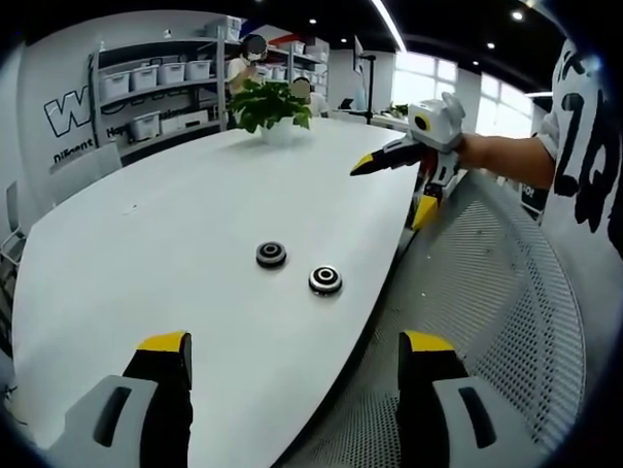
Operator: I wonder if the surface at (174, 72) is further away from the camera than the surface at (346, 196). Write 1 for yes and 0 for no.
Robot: 1
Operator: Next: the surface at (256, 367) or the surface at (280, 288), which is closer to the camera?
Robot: The surface at (256, 367), it seems.
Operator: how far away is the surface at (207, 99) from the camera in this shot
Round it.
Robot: It's 230 centimeters away.
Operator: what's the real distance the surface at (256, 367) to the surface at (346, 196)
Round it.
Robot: Somewhere around 41 centimeters.
